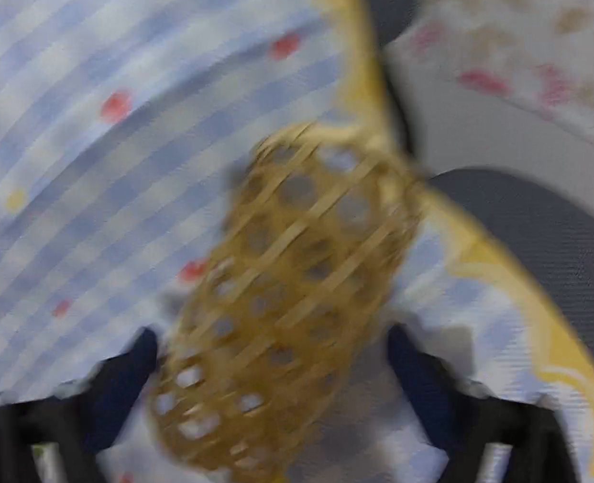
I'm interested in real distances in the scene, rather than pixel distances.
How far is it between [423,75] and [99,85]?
0.431m

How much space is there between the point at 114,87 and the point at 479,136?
1.493 ft

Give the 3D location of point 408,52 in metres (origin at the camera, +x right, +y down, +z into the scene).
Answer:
(0.173, -0.281, 0.352)

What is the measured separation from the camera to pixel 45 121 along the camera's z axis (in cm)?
8.8

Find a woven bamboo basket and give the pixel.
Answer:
[286, 310]

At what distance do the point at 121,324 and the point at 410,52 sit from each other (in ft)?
1.584

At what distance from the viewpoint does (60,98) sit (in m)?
0.087

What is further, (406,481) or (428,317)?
(428,317)

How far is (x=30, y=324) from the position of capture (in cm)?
13.7

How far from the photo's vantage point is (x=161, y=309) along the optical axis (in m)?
0.184

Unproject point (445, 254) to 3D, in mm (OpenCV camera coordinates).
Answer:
(83, 7, 149)

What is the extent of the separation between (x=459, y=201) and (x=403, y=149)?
0.063 meters

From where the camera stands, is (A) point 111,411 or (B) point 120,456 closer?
(A) point 111,411

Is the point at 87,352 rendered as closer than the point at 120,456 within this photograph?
No

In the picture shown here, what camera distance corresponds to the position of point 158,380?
90 mm

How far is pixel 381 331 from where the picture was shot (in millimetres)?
140

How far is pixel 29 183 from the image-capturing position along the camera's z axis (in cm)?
9.7

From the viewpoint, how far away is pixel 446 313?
0.432 feet
